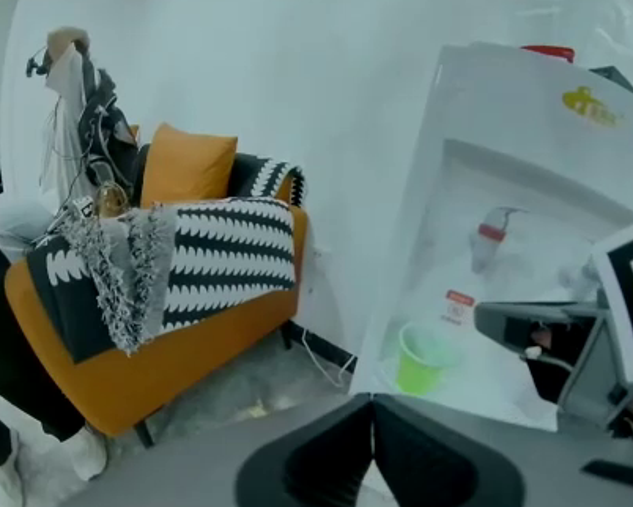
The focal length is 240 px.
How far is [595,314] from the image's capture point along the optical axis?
63 millimetres

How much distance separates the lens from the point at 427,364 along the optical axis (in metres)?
0.234

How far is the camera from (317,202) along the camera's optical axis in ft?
2.332

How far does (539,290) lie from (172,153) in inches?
40.26

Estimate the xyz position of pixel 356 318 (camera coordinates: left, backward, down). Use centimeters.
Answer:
(-12.3, -72.7, 20.8)

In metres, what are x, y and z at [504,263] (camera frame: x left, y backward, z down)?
(-0.203, -0.208, 0.007)

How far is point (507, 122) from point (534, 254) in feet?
0.462

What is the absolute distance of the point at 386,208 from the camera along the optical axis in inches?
23.07

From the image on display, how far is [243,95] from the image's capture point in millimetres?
796

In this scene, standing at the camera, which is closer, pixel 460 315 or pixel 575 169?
pixel 575 169

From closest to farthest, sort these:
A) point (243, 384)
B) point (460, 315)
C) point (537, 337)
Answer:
point (537, 337) → point (460, 315) → point (243, 384)

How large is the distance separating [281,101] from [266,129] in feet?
0.335

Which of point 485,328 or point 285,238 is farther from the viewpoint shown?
point 285,238

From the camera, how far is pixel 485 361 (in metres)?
0.238

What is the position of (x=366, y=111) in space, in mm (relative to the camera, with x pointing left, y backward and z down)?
(-111, -558, -366)

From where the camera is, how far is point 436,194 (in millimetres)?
223

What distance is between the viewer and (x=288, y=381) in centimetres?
76.2

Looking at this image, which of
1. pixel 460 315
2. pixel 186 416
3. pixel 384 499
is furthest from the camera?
pixel 186 416

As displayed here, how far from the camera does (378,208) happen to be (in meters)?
0.599

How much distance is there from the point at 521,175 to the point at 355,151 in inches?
18.88

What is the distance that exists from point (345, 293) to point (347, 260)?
0.110m

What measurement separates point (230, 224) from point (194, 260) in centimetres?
10.6
